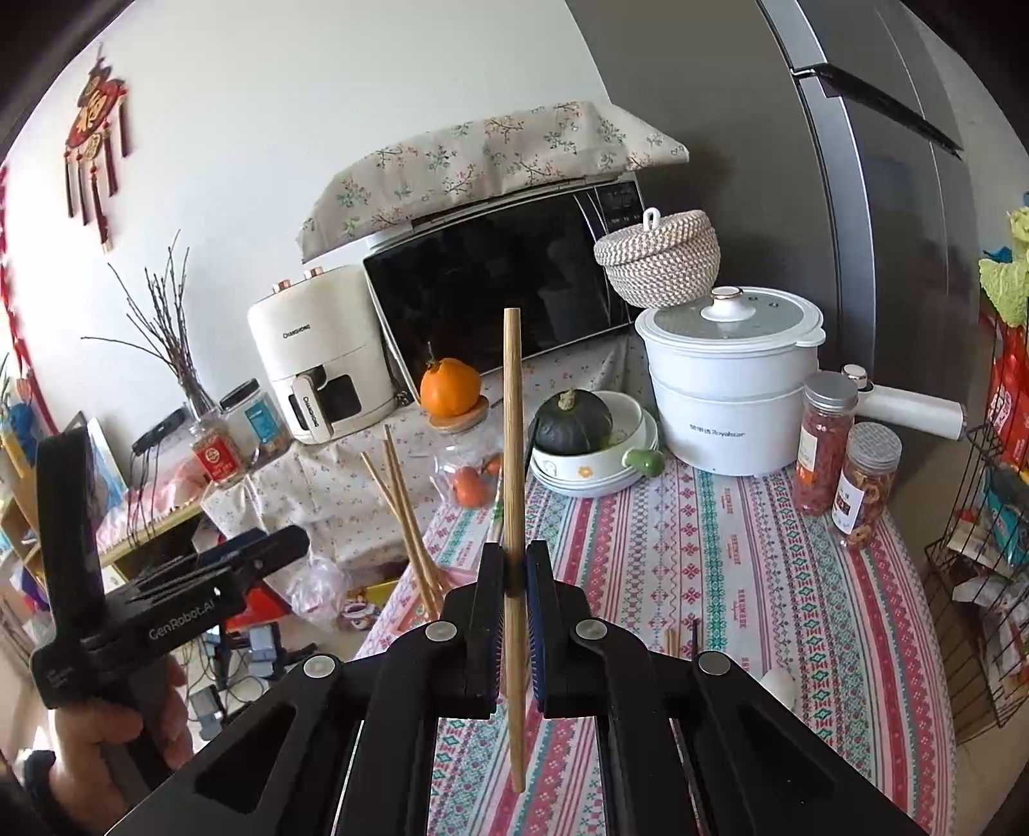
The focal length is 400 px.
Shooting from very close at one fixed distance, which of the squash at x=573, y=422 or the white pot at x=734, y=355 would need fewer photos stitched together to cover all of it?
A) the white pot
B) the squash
B)
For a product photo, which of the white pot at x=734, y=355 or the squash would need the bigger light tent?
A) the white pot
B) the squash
A)
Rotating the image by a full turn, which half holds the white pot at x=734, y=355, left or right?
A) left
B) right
B)
